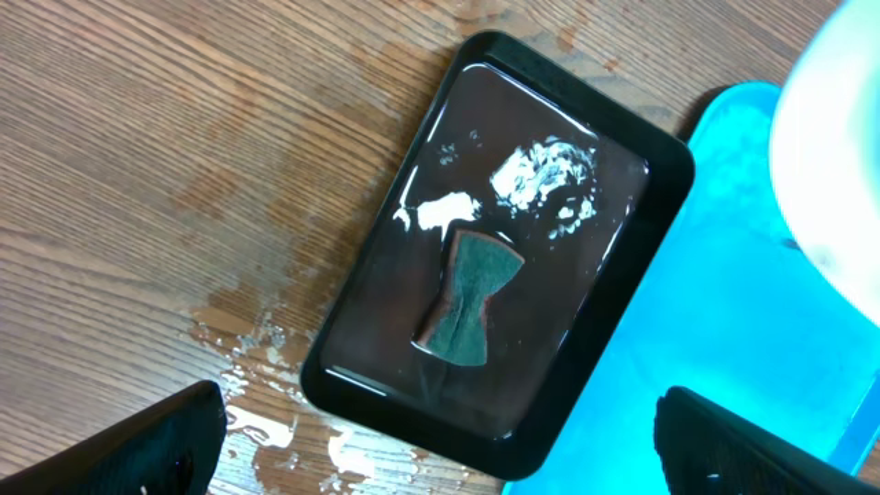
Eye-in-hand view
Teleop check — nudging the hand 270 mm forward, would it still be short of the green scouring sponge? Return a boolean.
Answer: false
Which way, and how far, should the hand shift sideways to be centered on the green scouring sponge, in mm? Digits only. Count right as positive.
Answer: +30
